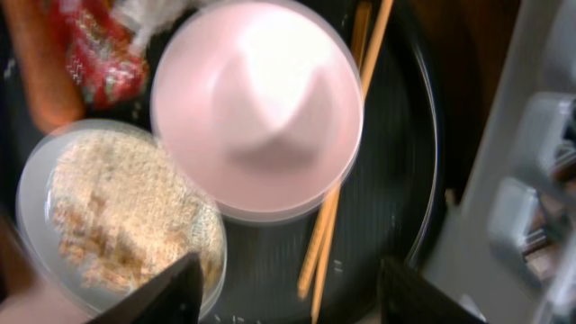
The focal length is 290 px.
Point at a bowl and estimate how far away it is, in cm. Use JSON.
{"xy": [256, 107], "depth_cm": 21.2}
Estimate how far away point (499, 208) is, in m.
0.14
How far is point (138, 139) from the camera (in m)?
0.22
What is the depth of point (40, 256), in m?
0.26
